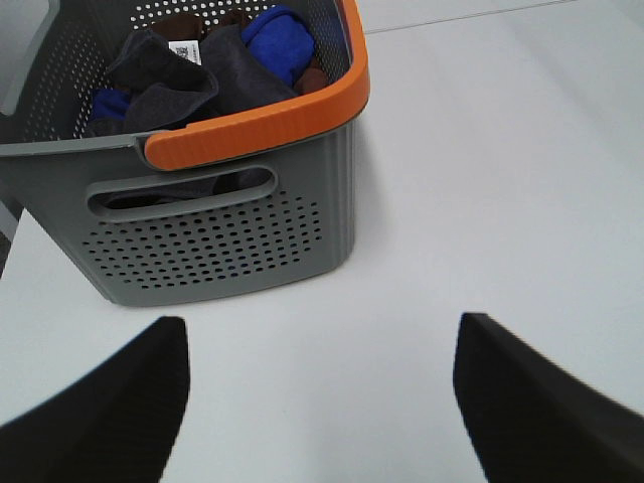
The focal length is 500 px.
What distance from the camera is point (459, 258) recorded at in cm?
44.0

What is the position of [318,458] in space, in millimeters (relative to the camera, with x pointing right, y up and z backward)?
(-1, -163, -340)

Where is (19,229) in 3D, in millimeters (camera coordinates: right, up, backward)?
(-302, -11, -505)

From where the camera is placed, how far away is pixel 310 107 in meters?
0.290

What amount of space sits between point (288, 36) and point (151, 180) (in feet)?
0.971

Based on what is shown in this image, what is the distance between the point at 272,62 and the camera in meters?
0.517

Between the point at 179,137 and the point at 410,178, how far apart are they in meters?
0.288

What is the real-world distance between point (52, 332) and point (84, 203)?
0.540 feet

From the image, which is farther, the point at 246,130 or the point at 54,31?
the point at 54,31

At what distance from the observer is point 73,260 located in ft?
1.231

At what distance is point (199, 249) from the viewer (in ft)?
1.206

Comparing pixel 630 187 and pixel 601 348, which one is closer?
pixel 601 348

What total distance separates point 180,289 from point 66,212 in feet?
0.367

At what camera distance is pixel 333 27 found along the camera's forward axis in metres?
0.426

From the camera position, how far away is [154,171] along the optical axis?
0.302 m

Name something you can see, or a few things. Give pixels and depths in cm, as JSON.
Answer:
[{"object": "dark towel", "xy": [161, 78], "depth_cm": 44.0}, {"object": "blue cloth", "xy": [277, 35], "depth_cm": 53.6}, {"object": "grey perforated basket", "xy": [216, 236], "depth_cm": 36.0}]

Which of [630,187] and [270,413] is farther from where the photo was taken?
[630,187]

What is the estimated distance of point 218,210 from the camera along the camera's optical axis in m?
0.338
